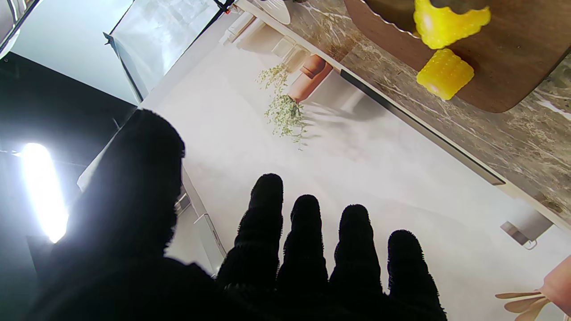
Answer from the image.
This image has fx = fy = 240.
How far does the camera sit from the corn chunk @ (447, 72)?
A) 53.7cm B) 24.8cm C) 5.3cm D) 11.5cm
B
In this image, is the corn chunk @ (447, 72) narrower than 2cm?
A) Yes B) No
B
